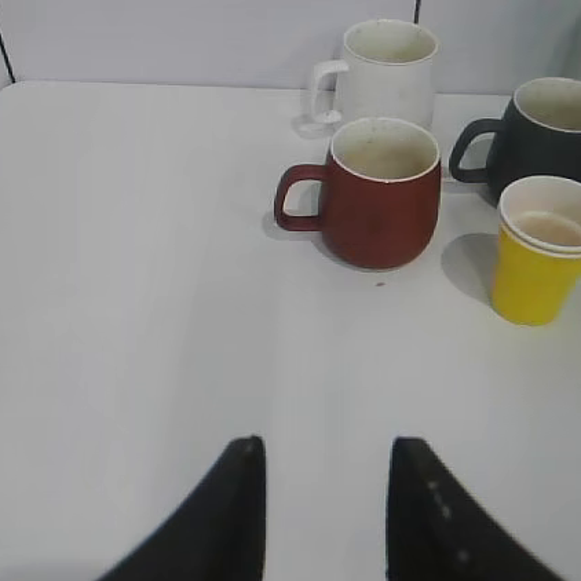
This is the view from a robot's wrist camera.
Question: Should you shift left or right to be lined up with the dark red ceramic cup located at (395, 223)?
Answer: Right.

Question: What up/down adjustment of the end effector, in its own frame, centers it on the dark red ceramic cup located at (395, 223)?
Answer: 1.4 inches down.

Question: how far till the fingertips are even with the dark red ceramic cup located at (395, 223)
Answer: Approx. 13.7 inches.

